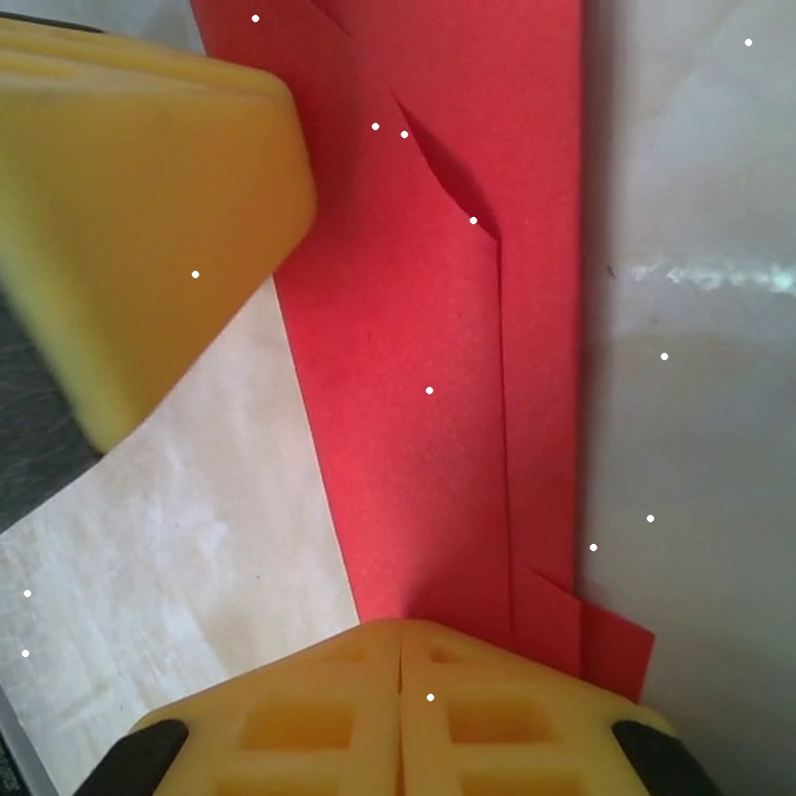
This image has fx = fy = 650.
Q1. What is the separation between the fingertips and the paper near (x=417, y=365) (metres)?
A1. 0.042 m

